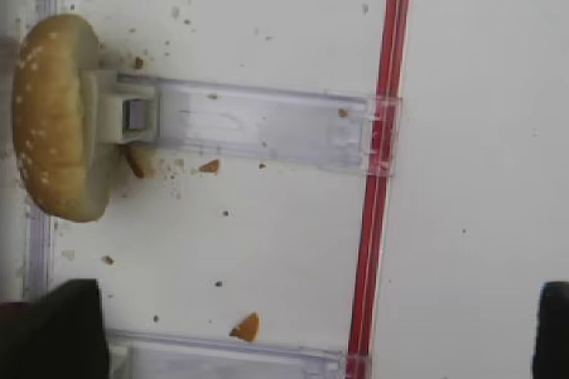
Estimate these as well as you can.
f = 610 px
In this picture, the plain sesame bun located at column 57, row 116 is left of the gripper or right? left
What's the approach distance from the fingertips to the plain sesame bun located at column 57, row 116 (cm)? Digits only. 11.1
